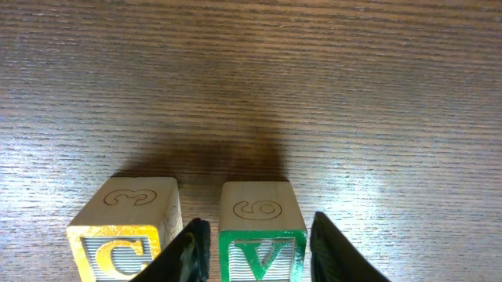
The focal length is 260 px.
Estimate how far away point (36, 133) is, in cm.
9.9
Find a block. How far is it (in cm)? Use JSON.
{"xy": [262, 237], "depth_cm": 8.3}
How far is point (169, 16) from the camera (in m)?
0.085
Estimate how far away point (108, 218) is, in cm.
8.5
